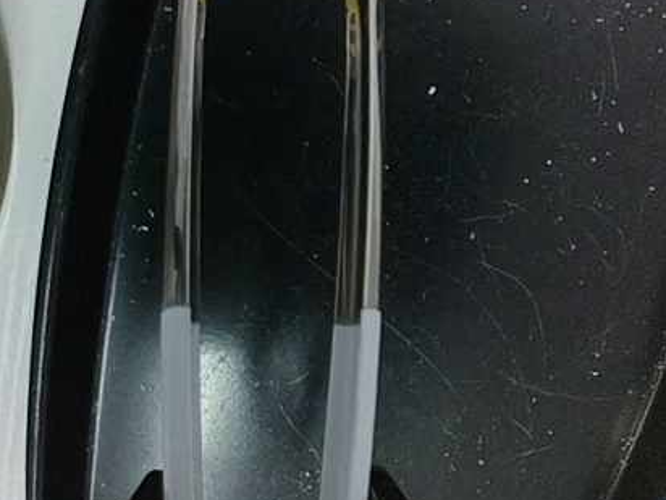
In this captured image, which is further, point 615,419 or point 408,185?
point 615,419

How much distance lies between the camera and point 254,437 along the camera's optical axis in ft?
0.588

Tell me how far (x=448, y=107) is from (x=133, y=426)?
146 mm

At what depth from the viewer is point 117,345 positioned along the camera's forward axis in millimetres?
167

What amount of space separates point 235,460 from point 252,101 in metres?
0.119

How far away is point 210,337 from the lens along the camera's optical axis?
17.1 centimetres

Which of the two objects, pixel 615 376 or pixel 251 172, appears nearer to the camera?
pixel 251 172

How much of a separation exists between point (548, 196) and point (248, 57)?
0.350 ft

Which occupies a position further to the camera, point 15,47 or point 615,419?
point 615,419

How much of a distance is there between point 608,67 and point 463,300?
0.095m

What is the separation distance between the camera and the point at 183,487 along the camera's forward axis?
0.080m

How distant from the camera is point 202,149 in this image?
159 mm

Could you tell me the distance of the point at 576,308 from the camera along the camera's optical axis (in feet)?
0.610

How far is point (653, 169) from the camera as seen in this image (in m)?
0.180

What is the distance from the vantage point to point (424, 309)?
0.584 feet

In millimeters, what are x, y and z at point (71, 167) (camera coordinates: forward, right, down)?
(135, -69, -21)

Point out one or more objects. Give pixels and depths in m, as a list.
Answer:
- black tray (542, 148): 0.173 m

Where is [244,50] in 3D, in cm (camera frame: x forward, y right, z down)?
(15.5, -2.5, -5.9)
